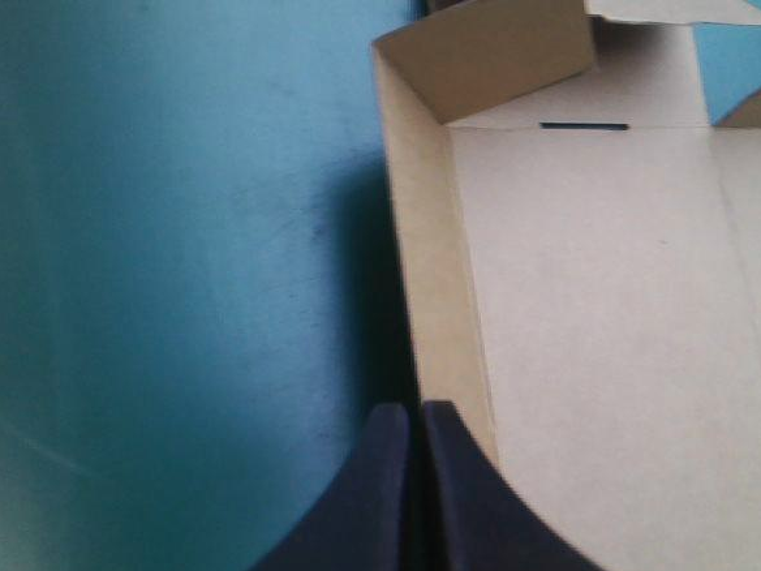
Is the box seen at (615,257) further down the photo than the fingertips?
no

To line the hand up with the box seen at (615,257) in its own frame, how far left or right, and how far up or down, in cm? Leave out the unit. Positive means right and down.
+12.2, +4.9

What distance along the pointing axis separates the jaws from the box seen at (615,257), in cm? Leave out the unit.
25.7

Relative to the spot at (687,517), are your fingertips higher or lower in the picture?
higher

